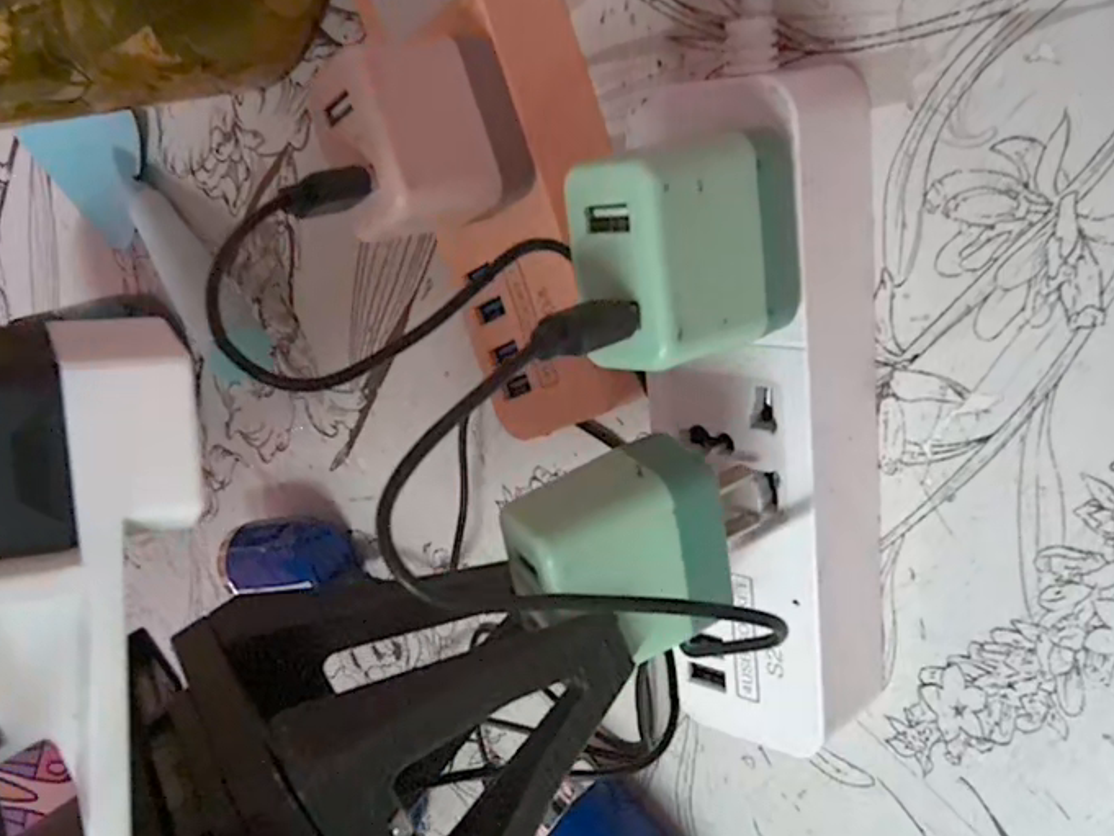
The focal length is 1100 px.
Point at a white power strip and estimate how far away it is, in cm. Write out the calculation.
Position in the image: (782, 396)
Endpoints: (650, 422), (876, 402)
Apparent size = sqrt((876 - 650)^2 + (422 - 402)^2) = 227 px
Physical size: about 5.7 cm
Depth = focal length * physical size / apparent size = 1100 * 5.7 / 227 = 27.6 cm
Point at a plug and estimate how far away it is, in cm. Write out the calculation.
Position in the image: (411, 110)
Endpoints: (334, 159), (512, 100)
Apparent size = sqrt((512 - 334)^2 + (159 - 100)^2) = 188 px
Physical size: about 4.9 cm
Depth = focal length * physical size / apparent size = 1100 * 4.9 / 188 = 28.7 cm
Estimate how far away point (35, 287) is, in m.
0.612
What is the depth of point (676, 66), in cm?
28.9
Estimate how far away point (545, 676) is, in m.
0.230
